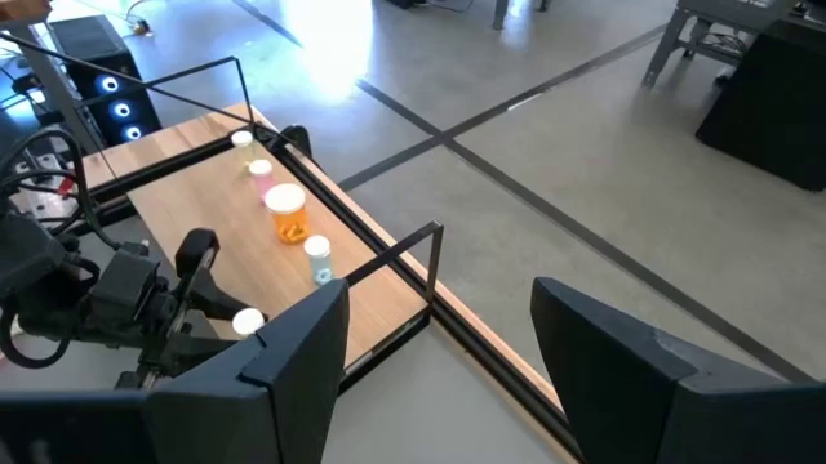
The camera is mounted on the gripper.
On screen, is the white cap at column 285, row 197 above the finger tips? Yes
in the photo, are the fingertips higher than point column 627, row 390 Yes
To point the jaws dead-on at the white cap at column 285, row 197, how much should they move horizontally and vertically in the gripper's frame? Left 6.1 in and down 3.0 in
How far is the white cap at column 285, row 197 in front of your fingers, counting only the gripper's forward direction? 14.5 in
